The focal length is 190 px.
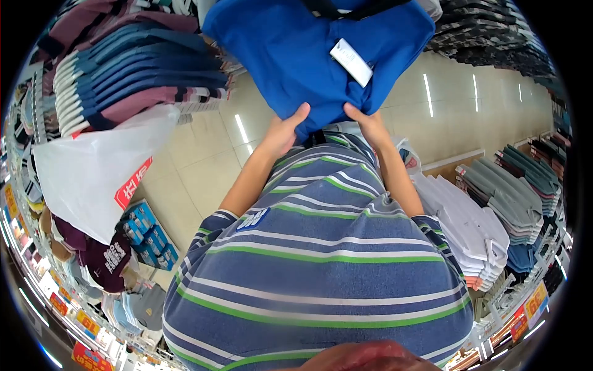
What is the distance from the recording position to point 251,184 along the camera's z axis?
387 mm

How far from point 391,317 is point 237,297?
154 millimetres

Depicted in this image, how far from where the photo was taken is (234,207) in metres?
0.387

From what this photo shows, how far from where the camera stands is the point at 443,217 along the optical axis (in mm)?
610

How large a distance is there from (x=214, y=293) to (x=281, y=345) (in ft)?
0.299

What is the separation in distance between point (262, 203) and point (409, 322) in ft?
0.889

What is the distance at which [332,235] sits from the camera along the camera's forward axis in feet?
0.714

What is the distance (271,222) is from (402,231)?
168 mm

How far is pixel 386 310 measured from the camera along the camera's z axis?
0.138 metres

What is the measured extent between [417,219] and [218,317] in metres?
0.381

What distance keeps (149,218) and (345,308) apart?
2.179 metres

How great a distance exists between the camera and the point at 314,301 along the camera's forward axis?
0.512ft

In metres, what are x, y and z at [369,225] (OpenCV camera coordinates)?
(0.100, 0.044, 0.217)

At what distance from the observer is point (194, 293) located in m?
0.176

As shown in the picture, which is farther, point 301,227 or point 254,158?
point 254,158

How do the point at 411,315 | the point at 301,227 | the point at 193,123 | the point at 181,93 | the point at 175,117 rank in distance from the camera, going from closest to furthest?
the point at 411,315, the point at 301,227, the point at 181,93, the point at 175,117, the point at 193,123

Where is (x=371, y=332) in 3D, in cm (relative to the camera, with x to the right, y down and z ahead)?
(7.5, 12.9, 12.4)

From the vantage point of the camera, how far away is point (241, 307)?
0.511 feet

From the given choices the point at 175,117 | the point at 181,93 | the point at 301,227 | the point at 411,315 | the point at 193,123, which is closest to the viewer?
the point at 411,315

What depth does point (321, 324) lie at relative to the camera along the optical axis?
0.451 feet

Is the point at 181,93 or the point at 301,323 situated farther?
the point at 181,93

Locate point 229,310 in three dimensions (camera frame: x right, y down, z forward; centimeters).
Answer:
(-5.9, 12.0, 15.5)

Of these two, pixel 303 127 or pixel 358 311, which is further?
pixel 303 127
